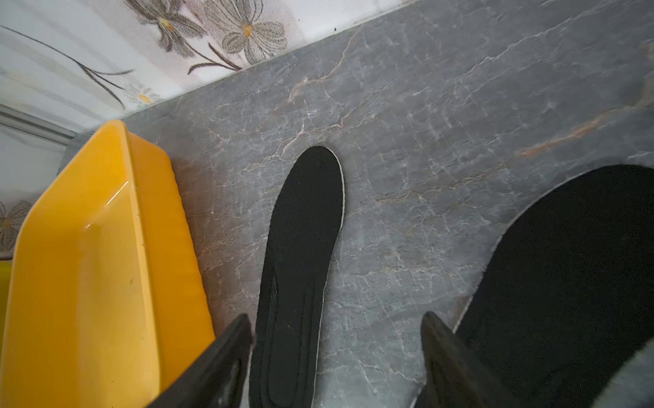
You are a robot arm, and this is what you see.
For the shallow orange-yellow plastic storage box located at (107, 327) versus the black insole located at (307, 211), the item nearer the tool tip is the black insole.
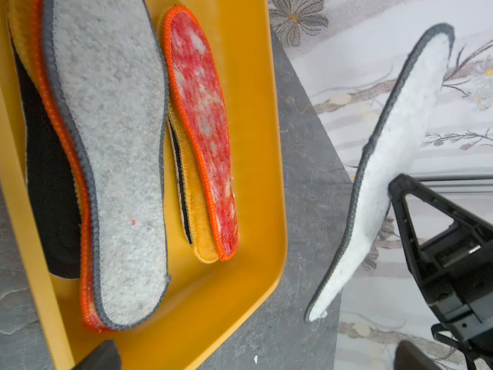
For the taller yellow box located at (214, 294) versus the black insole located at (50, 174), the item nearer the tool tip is the black insole.
